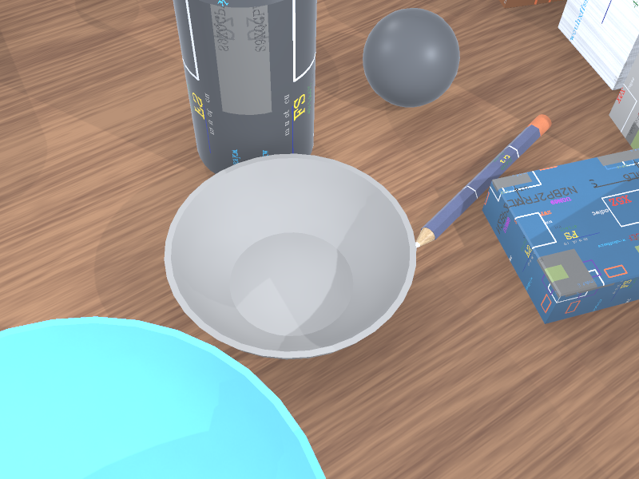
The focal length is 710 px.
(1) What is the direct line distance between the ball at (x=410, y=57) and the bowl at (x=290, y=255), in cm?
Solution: 13.0
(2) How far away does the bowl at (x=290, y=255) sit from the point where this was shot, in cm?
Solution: 36.1
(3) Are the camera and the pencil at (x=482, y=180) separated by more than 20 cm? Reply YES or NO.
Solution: YES
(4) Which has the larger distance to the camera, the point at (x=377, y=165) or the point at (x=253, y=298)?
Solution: point at (x=377, y=165)
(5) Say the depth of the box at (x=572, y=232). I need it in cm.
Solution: 34.5
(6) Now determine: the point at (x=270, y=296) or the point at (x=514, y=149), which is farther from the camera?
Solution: point at (x=514, y=149)
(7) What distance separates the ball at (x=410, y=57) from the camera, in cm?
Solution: 39.1
